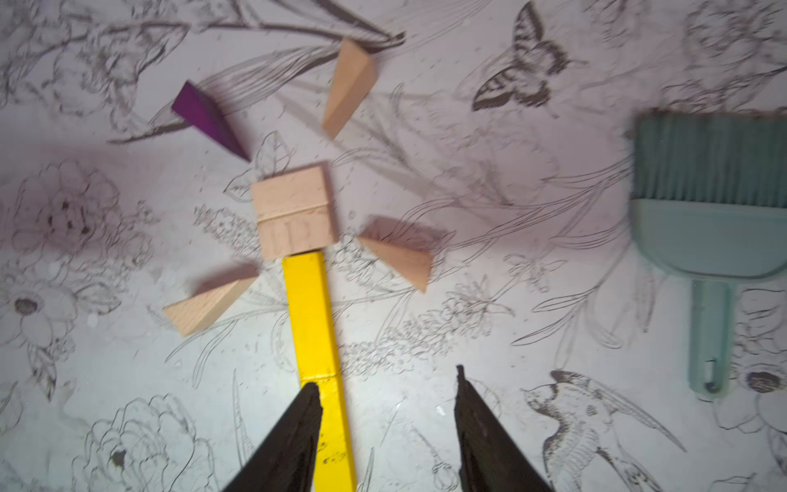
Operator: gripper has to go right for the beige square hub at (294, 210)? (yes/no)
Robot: No
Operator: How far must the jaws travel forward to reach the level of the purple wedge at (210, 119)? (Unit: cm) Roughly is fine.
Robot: Roughly 16 cm
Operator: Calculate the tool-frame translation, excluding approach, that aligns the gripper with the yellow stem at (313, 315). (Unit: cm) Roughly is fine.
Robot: 6 cm to the left; 6 cm down
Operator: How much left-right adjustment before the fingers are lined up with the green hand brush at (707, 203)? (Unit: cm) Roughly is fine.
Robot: 23 cm to the right
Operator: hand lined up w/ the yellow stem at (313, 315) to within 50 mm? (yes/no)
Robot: No
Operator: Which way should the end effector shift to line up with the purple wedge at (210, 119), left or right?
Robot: Left
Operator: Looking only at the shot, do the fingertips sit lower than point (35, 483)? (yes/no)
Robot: No
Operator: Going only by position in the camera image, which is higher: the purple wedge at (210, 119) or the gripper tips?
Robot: The purple wedge at (210, 119)
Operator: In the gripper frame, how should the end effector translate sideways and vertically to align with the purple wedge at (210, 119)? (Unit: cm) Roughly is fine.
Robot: 14 cm to the left; 7 cm up
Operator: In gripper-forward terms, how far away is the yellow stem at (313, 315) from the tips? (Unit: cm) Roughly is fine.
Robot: Roughly 11 cm
